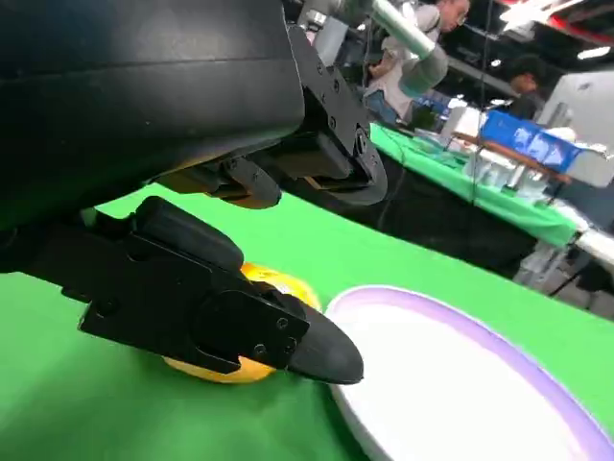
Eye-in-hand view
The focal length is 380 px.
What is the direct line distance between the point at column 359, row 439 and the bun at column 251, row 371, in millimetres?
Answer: 59 mm.
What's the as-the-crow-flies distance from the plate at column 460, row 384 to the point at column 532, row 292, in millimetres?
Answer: 379 mm.
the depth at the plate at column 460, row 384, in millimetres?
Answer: 263 mm.
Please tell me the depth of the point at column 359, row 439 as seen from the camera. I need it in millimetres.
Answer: 170 mm.
